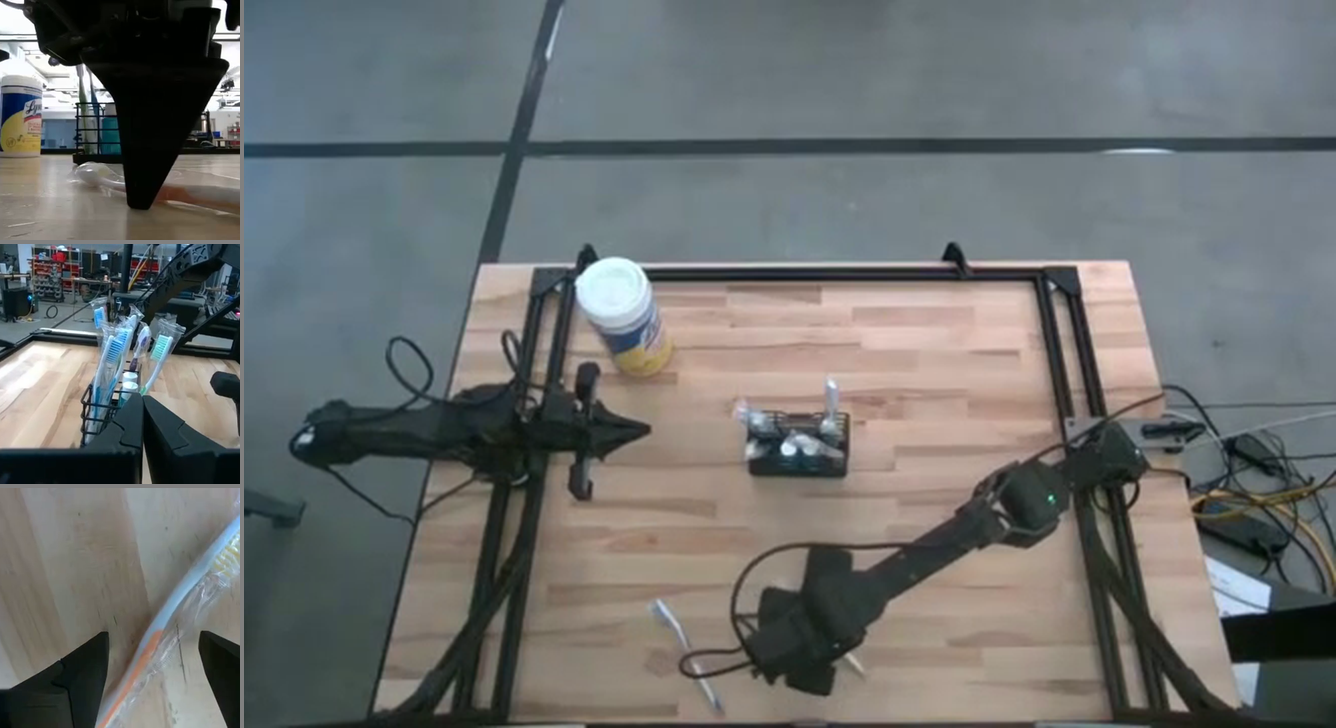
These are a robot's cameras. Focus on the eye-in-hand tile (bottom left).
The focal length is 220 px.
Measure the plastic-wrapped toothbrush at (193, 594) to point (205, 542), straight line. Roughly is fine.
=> ~2 cm
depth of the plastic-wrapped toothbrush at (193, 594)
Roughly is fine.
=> ~10 cm
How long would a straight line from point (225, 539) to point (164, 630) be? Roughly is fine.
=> ~5 cm
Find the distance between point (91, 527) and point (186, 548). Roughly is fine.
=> ~4 cm
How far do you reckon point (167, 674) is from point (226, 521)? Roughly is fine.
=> ~8 cm
